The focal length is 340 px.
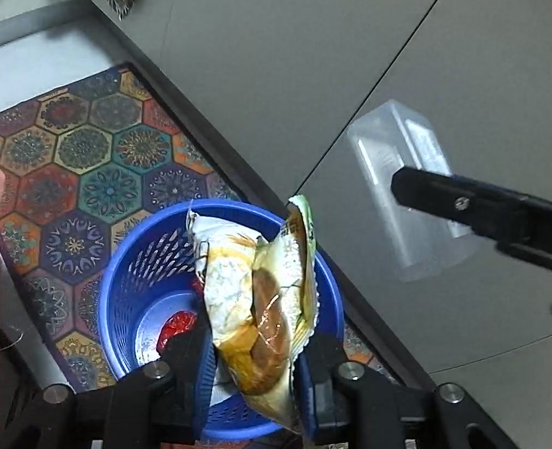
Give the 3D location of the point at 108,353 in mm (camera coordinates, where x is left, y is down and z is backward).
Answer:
(146, 116, -252)

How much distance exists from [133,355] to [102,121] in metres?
0.516

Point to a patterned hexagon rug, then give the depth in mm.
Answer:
(93, 162), 600 mm

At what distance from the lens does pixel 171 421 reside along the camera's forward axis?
0.064 m

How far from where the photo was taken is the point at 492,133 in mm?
291

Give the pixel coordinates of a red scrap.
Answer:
(176, 326)

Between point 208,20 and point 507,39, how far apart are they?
454 mm

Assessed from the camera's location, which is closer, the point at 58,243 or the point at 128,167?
the point at 58,243

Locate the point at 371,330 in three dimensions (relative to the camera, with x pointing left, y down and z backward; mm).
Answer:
(-185, 202, -595)

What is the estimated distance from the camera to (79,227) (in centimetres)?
53.2

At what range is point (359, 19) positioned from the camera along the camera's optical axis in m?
0.324

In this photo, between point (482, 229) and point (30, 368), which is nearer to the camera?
point (482, 229)

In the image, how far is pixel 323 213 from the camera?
53.2 cm

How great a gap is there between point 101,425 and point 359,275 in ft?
1.695

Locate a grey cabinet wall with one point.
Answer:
(367, 3)

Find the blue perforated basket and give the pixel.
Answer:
[141,292]

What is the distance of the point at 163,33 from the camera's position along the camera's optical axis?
0.573m

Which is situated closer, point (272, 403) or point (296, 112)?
point (272, 403)

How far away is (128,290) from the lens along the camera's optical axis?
359 millimetres

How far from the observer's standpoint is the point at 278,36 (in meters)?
0.412

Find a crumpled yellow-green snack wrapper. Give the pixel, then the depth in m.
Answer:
(258, 304), 0.099 m

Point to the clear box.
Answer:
(387, 153)

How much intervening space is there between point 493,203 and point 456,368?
1.665 ft
